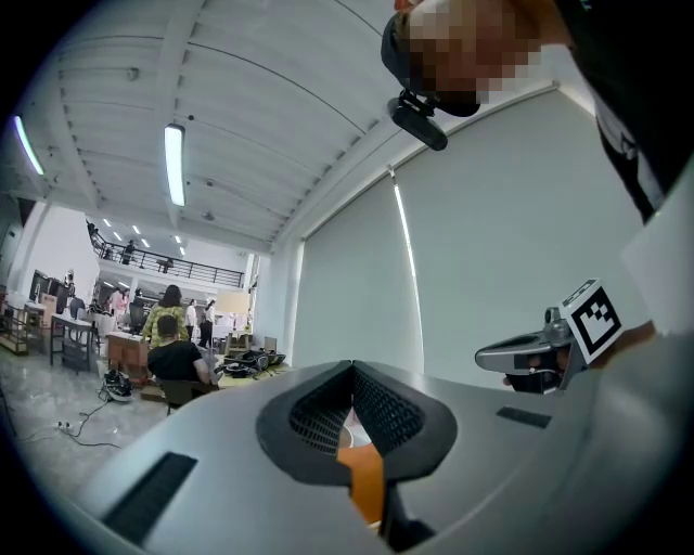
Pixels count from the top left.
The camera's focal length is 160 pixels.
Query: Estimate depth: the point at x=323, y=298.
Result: 179.1 cm, roughly.
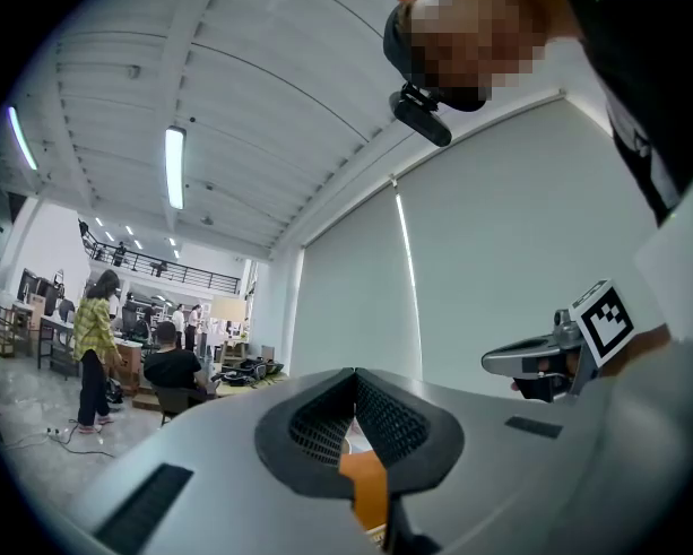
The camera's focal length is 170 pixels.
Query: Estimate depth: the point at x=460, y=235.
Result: 93.4 cm, roughly.
